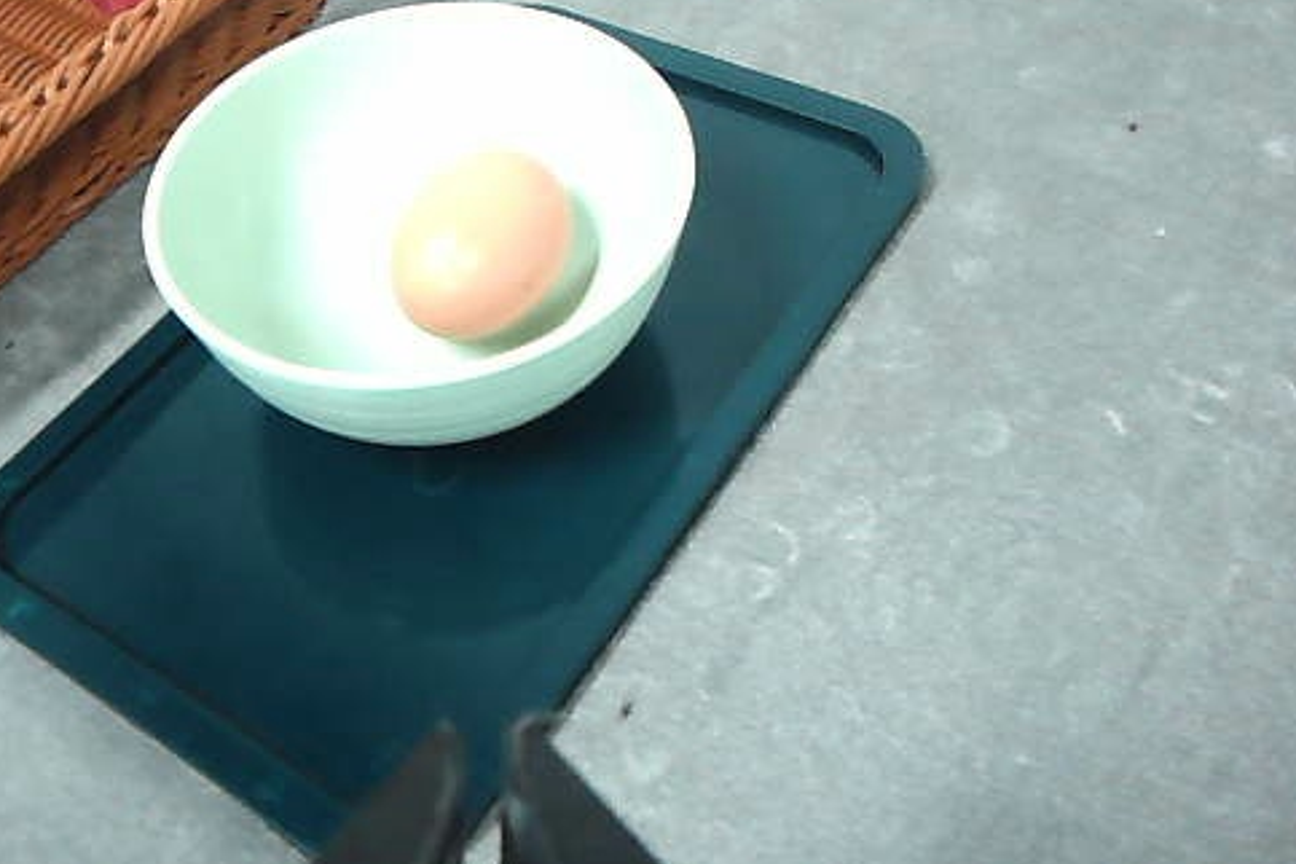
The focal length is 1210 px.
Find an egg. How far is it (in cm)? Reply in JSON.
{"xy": [481, 242], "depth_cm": 30.5}
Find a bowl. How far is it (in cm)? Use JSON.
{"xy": [283, 234], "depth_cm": 33.5}
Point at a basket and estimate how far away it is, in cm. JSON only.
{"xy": [1, 33], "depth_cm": 44.8}
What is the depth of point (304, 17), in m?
0.431
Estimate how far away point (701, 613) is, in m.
0.289
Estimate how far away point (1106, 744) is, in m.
0.261
